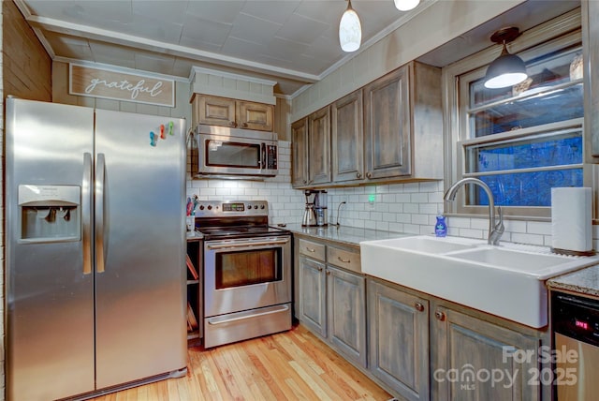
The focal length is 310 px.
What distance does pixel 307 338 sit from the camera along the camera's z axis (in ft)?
8.73

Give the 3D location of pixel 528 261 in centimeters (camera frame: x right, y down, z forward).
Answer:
(115, 31, 154)

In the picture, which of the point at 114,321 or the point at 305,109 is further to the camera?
the point at 305,109

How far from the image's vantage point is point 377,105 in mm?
2295

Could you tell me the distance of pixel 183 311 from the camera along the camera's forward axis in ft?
7.11

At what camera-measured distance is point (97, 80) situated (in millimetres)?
2756

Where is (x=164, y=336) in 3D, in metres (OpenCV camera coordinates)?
(-0.93, 0.93, 2.10)

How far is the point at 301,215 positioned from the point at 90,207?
2212 millimetres

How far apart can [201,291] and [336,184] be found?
1.47 meters

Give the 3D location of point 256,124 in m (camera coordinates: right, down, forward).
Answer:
(-0.43, -0.78, 3.12)

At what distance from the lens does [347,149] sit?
2.62m

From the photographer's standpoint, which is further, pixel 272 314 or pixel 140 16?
pixel 272 314

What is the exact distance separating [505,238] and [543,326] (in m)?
0.85

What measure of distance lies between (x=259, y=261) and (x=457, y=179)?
1694 mm

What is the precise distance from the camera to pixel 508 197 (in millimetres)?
1870

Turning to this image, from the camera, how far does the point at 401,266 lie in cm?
163

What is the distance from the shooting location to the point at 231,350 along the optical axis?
8.16 feet

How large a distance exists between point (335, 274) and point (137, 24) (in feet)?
7.51

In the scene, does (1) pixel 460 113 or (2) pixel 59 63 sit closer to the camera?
(1) pixel 460 113

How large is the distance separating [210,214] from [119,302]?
4.13ft

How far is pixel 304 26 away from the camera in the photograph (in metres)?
2.22
